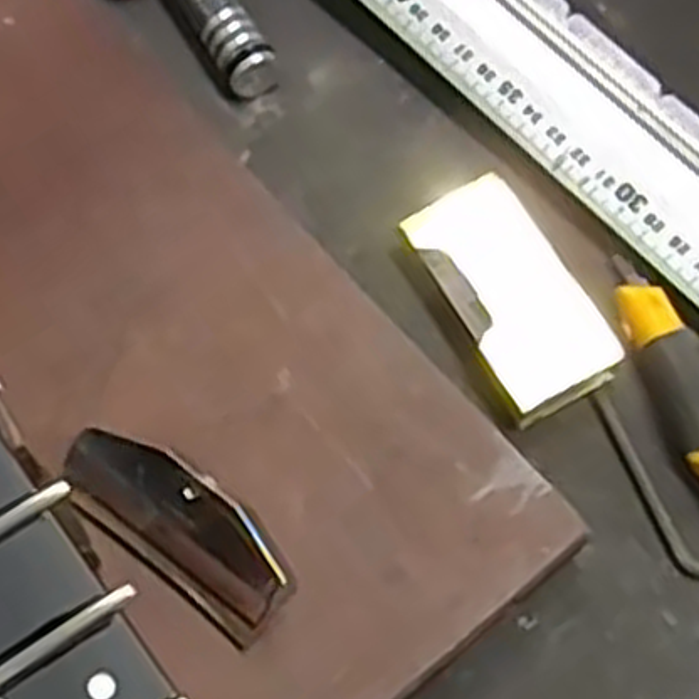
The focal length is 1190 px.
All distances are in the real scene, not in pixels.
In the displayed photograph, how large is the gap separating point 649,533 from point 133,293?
0.155m

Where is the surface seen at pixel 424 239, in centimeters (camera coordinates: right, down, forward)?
(2.2, -3.2, 34.9)

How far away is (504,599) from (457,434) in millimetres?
45

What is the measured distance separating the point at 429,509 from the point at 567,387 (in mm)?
60

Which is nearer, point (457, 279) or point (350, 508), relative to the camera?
point (350, 508)

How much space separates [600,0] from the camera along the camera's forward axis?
16.08 inches

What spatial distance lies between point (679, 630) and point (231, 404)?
0.438 feet

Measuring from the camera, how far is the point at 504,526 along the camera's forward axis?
0.299 meters

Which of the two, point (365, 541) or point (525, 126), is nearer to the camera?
point (365, 541)

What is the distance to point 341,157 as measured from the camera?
1.221ft

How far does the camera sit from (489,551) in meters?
0.296

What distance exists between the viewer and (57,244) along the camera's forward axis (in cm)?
33.1

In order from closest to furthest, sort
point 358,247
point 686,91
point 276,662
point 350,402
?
point 276,662 → point 350,402 → point 358,247 → point 686,91

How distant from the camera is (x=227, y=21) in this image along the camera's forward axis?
370 millimetres

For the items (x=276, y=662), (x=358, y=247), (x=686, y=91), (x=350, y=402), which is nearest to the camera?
(x=276, y=662)

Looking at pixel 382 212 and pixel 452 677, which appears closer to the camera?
pixel 452 677

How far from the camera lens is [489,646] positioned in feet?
1.026

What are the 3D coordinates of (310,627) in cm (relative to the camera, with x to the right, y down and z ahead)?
(-1.0, 6.8, 28.8)

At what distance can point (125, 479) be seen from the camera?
0.938ft

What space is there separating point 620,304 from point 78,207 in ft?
0.518

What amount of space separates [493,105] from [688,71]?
2.87 inches

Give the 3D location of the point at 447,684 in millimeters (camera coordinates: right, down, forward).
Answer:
(26, 87, 308)

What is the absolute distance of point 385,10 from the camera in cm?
38.0
